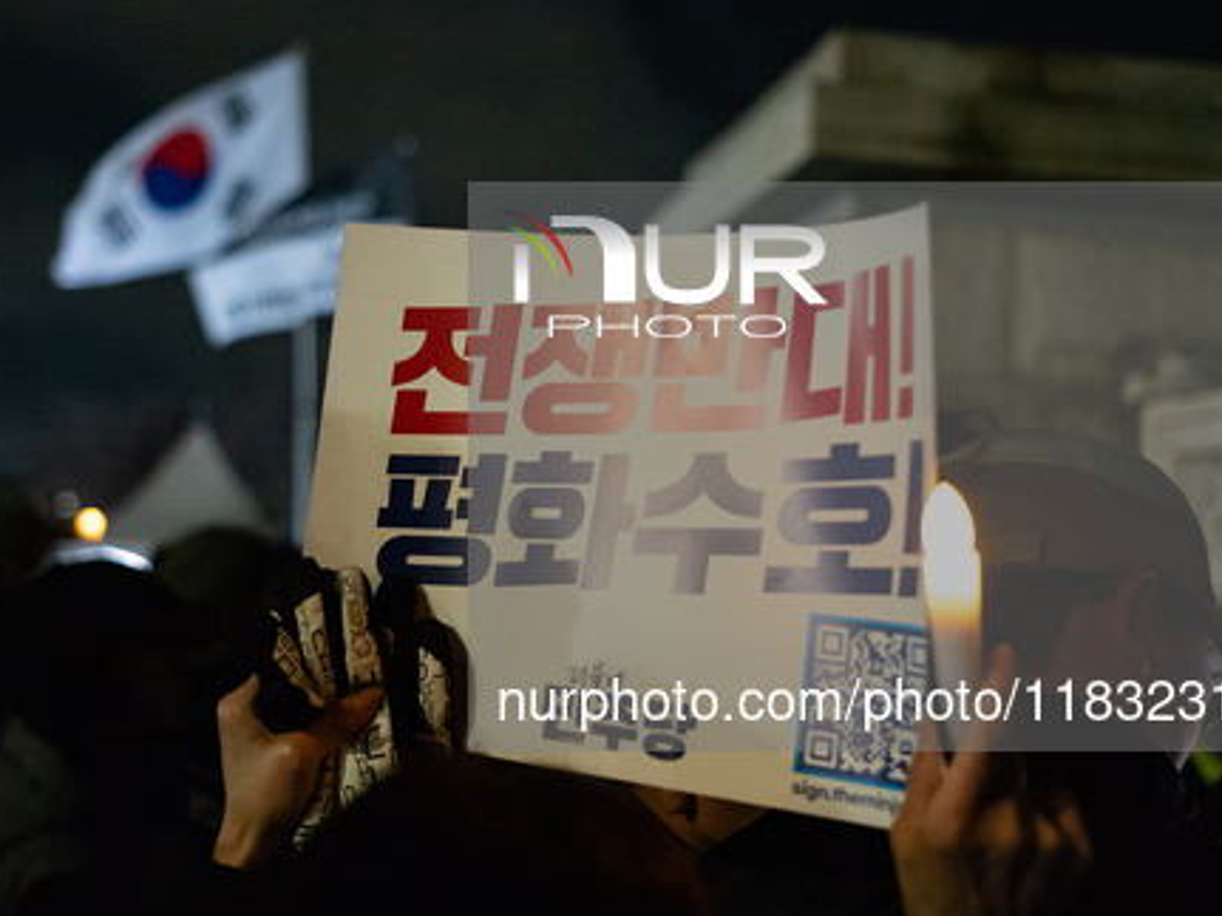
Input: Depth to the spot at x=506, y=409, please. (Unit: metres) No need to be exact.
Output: 0.79 metres.
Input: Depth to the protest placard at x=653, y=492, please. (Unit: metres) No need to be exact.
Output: 0.75 metres.
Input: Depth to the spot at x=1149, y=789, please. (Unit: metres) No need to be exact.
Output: 0.77 metres.
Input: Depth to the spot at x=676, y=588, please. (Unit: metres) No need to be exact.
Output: 0.73 metres.
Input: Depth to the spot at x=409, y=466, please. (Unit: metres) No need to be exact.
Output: 0.79 metres.
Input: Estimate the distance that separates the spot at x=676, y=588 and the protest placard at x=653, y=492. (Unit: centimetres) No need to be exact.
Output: 7 centimetres.
